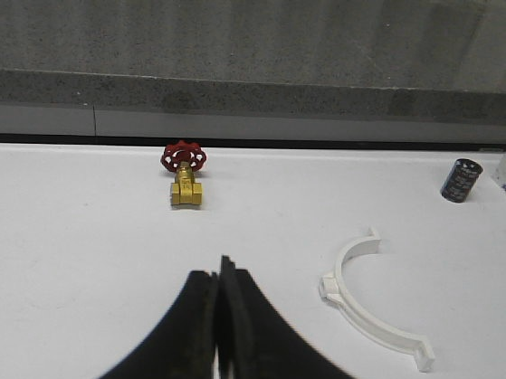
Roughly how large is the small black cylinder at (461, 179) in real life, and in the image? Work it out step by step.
Actual size ≈ 5.4 cm
Edge pixels: (451, 201), (472, 160)
Apparent size = sqrt((472 - 451)^2 + (201 - 160)^2) = 46 px
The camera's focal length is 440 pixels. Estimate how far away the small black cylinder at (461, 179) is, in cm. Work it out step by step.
Distance from the camera = focal length * actual size / apparent size = 440 * 5.4 / 46 = 51.7 cm
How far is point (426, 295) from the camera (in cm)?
42.3
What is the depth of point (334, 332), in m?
0.382
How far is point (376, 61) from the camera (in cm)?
62.1
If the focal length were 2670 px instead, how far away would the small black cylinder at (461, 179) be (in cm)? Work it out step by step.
Distance from the camera = focal length * actual size / apparent size = 2670 * 5.4 / 46 = 313.4 cm
